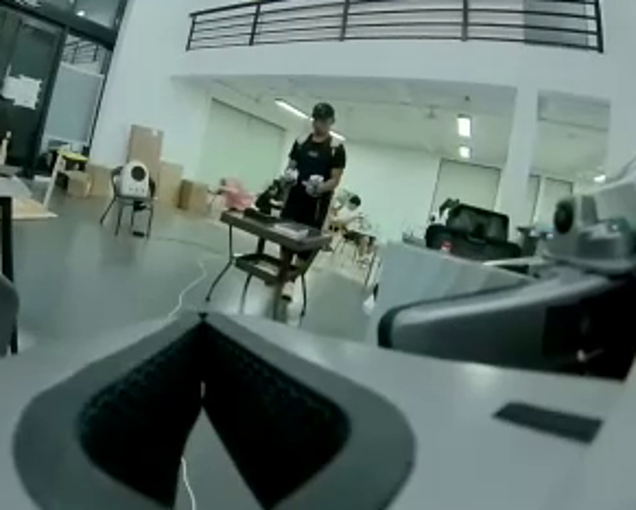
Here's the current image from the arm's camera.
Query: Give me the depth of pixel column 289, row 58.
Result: Estimated at 13.1 feet.
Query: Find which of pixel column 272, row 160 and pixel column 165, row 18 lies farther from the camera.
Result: Looks like pixel column 272, row 160.
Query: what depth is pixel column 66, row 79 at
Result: It's 11.2 feet away.
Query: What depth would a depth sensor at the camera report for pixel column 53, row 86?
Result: It's roughly 10.8 feet from the lens.
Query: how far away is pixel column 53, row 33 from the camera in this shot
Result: I'd estimate 9.6 feet.
